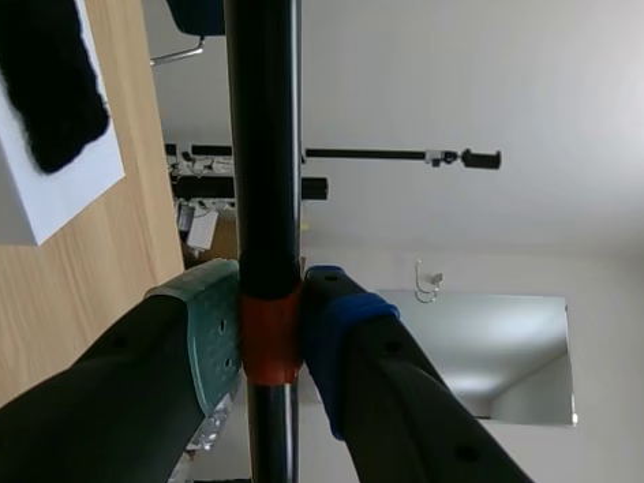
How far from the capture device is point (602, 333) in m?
2.615

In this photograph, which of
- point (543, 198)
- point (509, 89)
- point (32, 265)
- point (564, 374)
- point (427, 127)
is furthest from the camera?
point (564, 374)

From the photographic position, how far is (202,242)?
2.230m

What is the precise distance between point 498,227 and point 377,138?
883 mm

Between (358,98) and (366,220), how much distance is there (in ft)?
2.961

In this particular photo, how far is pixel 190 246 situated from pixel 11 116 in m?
1.988

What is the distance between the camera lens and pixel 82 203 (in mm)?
331

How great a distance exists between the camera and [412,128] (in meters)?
1.924

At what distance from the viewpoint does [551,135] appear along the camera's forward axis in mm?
1872

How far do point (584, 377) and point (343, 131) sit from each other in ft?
5.593

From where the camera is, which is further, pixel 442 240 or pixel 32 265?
pixel 442 240

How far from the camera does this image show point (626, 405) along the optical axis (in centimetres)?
248.2

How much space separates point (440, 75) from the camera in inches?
65.85

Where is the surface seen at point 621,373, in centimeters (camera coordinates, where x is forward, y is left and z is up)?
(253.8, -145.3, -63.9)

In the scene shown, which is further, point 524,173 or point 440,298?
point 440,298

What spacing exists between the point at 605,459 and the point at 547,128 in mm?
1607

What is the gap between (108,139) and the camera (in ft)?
1.180

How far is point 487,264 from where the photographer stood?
2808 mm

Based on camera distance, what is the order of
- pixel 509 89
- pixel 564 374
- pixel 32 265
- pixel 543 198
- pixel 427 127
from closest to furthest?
pixel 32 265
pixel 509 89
pixel 427 127
pixel 543 198
pixel 564 374

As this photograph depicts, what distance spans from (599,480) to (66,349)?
264.8cm

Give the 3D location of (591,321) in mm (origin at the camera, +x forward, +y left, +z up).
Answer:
(2640, -1349, -400)

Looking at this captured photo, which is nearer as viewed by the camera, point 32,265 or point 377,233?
point 32,265

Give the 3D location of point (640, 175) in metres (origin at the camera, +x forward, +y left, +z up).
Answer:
(2.020, -1.208, 0.251)
